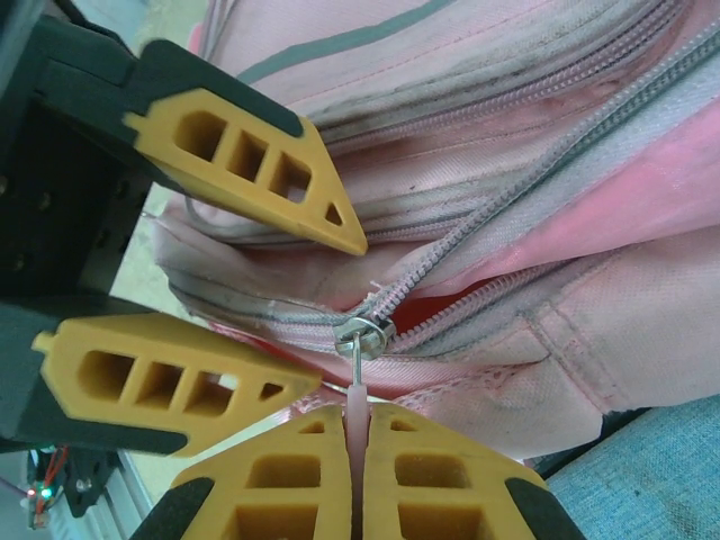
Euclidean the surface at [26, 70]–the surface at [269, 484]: 3.7 inches
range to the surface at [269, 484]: 2.9 inches
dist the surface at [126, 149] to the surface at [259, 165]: 1.3 inches
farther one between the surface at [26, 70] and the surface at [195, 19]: the surface at [195, 19]
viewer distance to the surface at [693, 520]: 5.4 inches
